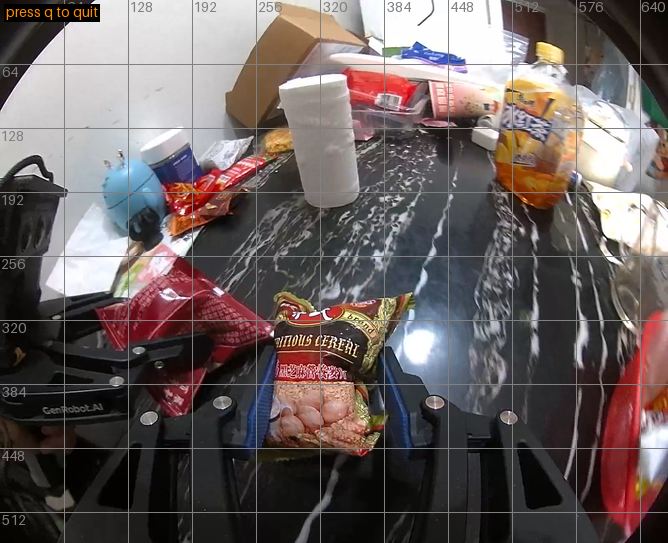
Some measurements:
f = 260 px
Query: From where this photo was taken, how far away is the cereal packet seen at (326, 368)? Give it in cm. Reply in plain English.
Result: Looks like 10.3 cm.
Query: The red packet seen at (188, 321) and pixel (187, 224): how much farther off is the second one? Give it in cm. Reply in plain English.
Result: Roughly 13.6 cm.
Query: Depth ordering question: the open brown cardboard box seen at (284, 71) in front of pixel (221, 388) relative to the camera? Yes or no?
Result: No
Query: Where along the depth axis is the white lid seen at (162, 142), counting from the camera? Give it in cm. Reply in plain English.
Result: Estimated at 26.2 cm.
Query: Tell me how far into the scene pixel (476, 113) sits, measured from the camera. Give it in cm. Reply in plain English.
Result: Roughly 34.6 cm from the viewpoint.
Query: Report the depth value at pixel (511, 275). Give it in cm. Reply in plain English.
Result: Its depth is about 17.3 cm.
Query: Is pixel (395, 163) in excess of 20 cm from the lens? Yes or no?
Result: Yes
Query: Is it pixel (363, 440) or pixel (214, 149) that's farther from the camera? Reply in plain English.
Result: My answer is pixel (214, 149).
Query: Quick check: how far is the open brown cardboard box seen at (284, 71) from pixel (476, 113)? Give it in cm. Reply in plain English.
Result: I'd say 35.2 cm.
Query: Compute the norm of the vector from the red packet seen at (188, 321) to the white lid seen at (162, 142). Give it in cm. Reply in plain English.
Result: Just about 29.9 cm.
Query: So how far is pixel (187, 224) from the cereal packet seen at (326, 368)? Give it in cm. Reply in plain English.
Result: Around 25.5 cm, point to point.
